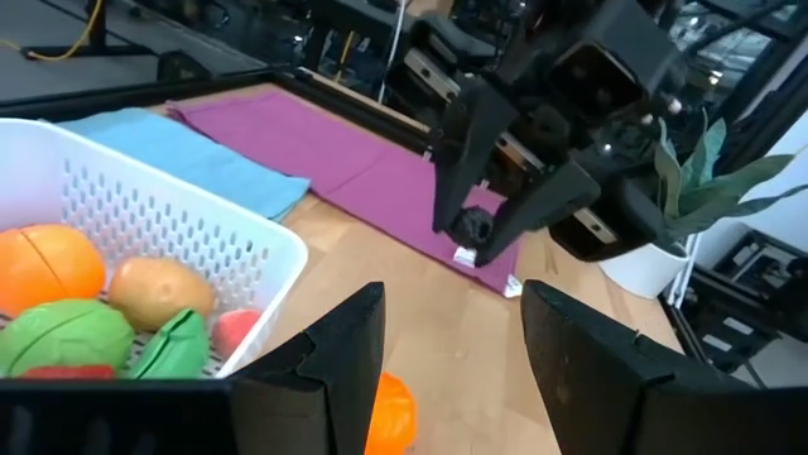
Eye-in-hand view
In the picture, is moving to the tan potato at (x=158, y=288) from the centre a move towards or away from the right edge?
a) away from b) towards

a

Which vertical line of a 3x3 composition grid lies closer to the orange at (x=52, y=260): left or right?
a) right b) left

b

